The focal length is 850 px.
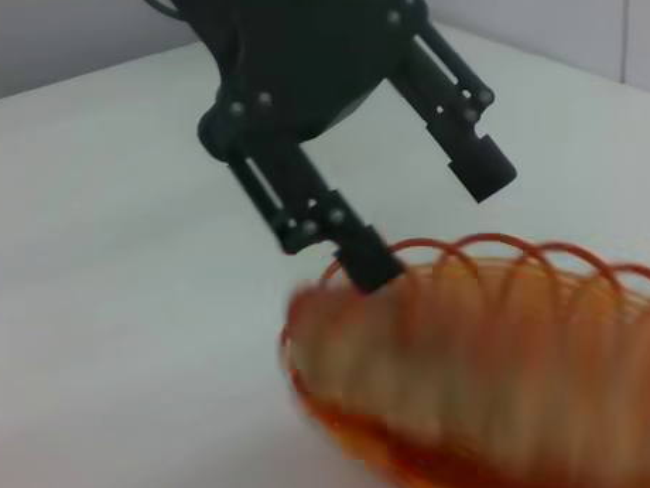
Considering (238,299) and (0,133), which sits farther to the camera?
(0,133)

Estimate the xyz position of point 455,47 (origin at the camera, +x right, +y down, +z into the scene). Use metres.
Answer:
(0.116, -0.175, 0.759)

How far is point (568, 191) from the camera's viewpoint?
50.3 cm

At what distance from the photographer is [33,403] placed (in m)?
0.405

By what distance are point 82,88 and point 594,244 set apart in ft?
1.767

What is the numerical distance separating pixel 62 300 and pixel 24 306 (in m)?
0.022

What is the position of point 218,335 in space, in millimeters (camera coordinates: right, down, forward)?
(-54, 46, 430)

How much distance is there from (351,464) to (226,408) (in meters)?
0.068

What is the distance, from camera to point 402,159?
57.6 cm

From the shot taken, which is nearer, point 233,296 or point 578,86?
point 233,296

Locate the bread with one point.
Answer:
[482, 351]

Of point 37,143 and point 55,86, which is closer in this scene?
point 37,143

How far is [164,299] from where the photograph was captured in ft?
1.534

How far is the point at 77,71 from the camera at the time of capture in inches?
34.13

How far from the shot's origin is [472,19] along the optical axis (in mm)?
778

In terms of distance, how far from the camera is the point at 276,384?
39.2 cm

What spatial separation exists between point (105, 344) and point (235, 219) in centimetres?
12.9

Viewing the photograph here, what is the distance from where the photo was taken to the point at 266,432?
36.5cm
